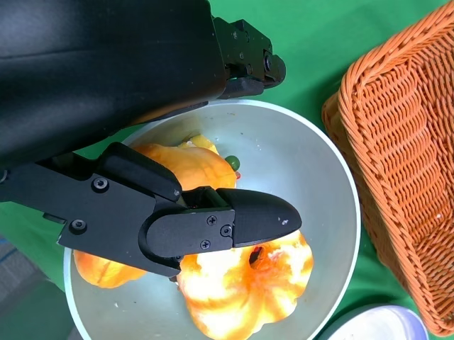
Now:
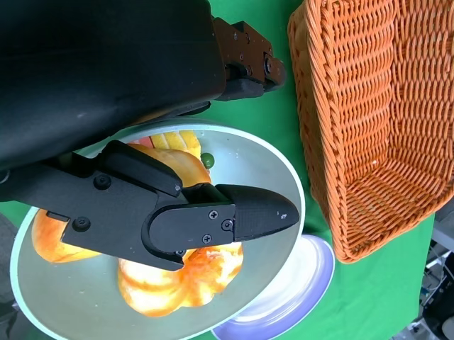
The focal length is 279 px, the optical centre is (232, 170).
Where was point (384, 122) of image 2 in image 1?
[437, 175]
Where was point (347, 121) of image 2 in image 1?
[398, 183]
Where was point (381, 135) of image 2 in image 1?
[438, 188]
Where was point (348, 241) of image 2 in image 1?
[437, 309]
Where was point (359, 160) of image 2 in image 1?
[421, 217]
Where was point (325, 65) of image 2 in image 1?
[367, 152]
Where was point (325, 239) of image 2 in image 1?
[408, 306]
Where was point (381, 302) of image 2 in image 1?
out of view
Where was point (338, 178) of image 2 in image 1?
[406, 247]
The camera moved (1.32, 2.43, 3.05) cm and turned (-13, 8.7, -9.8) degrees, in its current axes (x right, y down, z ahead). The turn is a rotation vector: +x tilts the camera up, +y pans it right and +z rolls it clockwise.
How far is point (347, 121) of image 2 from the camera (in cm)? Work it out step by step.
In image 1: (398, 183)
Lens distortion: small
With the camera's turn undone = (398, 183) rotated by (13, -8.7, 9.8) degrees = (347, 144)
Parallax in y = 144 - 121 = 23 px
Pixels from centre = 144 - 170 = -26 px
Depth = (focal length * move down - pixels from centre * move ahead) / parallax = (279 * 2.43 - (-26) * 3.05) / 23 = (677.97 - (-79.3)) / 23 = 757.27 / 23 = 32.9 cm
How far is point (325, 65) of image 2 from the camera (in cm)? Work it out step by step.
In image 1: (367, 152)
Lens distortion: small
With the camera's turn undone = (367, 152) rotated by (13, -8.7, 9.8) degrees = (328, 109)
Parallax in y = 109 - 65 = 44 px
Pixels from centre = 109 - 170 = -61 px
Depth = (focal length * move down - pixels from centre * move ahead) / parallax = (279 * 2.43 - (-61) * 3.05) / 44 = (677.97 - (-186.05)) / 44 = 864.02 / 44 = 19.6 cm
